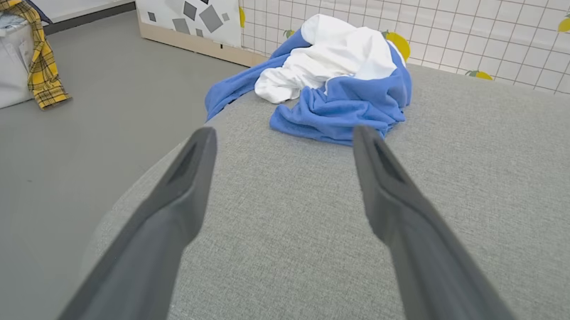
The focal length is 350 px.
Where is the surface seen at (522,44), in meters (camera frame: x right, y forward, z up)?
(0.616, 0.872, 0.299)

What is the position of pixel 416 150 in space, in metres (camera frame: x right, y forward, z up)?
(0.135, 0.360, 0.011)

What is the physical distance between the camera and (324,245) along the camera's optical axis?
11.09 inches

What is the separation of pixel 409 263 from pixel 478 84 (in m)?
0.503

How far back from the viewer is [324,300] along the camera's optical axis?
255 mm

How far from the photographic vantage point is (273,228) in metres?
0.293

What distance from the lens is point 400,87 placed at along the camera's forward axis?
361 mm

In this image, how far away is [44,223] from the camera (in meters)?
0.736

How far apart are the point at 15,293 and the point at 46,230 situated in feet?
0.463

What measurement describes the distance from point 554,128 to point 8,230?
96.7 cm

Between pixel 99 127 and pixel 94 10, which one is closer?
pixel 99 127

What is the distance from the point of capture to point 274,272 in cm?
26.8

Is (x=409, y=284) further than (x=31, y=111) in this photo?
No

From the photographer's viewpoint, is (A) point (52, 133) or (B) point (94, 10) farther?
(B) point (94, 10)

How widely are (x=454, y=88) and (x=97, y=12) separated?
1763 millimetres

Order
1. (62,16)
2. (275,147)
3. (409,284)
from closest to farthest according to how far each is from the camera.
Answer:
(409,284) < (275,147) < (62,16)

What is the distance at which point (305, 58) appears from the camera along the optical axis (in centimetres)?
43.0

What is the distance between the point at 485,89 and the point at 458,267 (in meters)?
0.490

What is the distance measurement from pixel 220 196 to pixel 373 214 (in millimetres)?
243

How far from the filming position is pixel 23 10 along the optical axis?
94.5 cm

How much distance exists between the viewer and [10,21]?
930mm

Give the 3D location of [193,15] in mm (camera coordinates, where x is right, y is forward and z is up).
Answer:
(-354, 1268, 561)

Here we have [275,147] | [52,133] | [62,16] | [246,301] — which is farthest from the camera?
[62,16]
